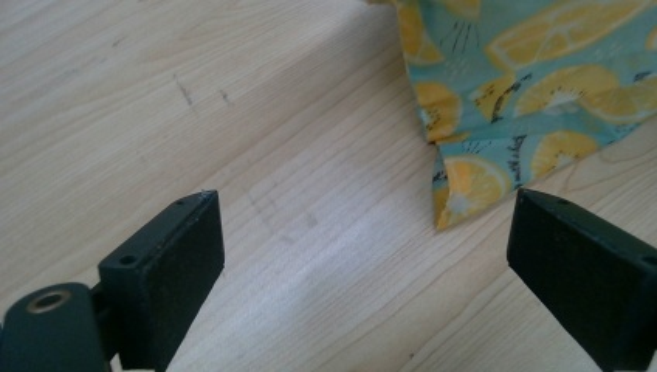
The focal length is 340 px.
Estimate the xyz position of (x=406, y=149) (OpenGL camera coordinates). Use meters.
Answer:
(0.044, 0.021, -0.192)

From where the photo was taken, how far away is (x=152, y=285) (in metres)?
0.062

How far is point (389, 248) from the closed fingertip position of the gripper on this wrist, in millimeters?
69

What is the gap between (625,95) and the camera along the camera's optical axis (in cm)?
18.0

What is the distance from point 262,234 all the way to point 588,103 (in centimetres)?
19.1

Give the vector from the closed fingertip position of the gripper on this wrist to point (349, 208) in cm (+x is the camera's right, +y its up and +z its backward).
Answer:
(0.2, -0.5, -7.0)

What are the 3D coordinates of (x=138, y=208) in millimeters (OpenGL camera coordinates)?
(-111, -13, -196)

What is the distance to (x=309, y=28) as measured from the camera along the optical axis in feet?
0.750

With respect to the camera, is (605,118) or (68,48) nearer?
(605,118)

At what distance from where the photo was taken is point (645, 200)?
0.170 meters

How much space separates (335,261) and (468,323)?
7.0 centimetres

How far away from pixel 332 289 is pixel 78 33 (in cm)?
26.3

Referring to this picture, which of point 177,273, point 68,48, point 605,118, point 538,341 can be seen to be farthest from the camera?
point 68,48

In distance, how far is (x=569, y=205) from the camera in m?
0.081

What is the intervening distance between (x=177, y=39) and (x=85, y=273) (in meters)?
0.163

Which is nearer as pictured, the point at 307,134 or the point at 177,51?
the point at 307,134

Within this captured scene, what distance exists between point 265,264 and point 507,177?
0.426 feet

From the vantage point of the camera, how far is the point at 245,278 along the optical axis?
176 millimetres

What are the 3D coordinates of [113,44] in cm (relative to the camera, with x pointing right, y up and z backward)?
(-15.5, 10.3, -24.1)

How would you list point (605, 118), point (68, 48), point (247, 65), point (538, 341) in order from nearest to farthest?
point (538, 341), point (605, 118), point (247, 65), point (68, 48)

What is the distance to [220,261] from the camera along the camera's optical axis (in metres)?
0.094

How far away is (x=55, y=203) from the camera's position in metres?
0.202

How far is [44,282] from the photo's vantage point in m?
0.186

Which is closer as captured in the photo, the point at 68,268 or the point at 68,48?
the point at 68,268

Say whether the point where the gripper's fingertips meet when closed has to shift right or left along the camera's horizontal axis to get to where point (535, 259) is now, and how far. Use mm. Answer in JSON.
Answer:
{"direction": "right", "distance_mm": 44}

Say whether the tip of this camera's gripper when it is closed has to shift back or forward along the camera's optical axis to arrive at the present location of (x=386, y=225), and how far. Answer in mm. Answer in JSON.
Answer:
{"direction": "forward", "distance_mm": 65}

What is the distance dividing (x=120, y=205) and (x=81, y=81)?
104 millimetres
